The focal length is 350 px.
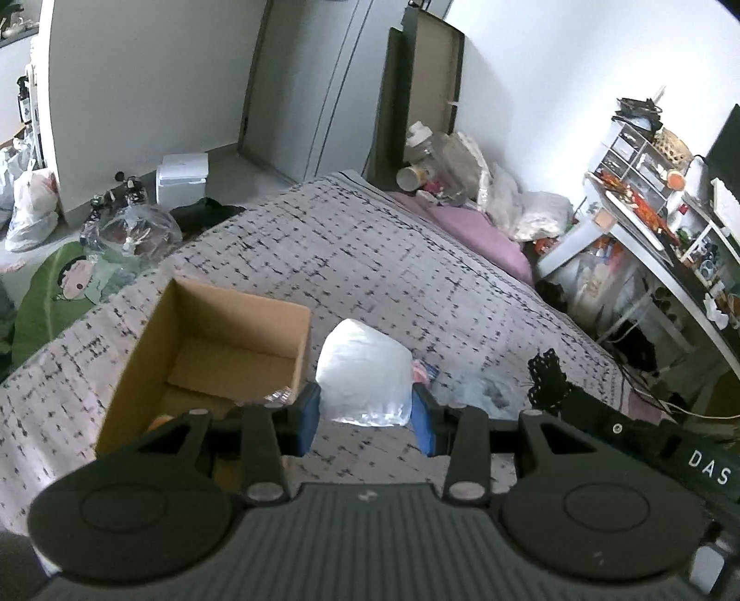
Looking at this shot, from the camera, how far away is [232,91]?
1225 millimetres

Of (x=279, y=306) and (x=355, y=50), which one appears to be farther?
(x=355, y=50)

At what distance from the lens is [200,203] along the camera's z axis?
1.075 m

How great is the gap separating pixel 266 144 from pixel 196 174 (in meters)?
0.446

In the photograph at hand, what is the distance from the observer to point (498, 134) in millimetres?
912

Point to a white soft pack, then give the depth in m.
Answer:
[366,370], 0.140 m

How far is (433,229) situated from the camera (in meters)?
0.645

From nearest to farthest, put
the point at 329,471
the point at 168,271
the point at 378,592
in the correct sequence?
the point at 378,592 → the point at 329,471 → the point at 168,271

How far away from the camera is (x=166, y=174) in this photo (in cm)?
105.3

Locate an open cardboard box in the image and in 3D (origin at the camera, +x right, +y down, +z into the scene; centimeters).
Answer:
(218,342), at (-17.1, 3.9, 37.3)

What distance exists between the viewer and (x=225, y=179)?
1361mm

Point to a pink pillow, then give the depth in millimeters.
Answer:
(477, 231), 702 millimeters

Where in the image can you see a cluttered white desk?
(648, 231)

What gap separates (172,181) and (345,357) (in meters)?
1.248

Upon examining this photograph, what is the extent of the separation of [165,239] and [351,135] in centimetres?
76.6

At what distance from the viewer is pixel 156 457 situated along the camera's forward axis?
2.48 inches

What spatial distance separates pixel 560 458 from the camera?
0.212 ft

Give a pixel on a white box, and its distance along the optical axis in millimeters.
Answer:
(183, 178), 1071 millimeters

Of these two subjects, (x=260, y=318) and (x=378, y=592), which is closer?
(x=378, y=592)

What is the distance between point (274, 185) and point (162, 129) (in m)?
0.572

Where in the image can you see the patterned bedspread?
[370,259]

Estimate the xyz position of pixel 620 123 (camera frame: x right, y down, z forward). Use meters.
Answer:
(0.646, -0.471, 0.597)

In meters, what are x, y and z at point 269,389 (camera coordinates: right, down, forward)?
(-0.104, 0.086, 0.358)
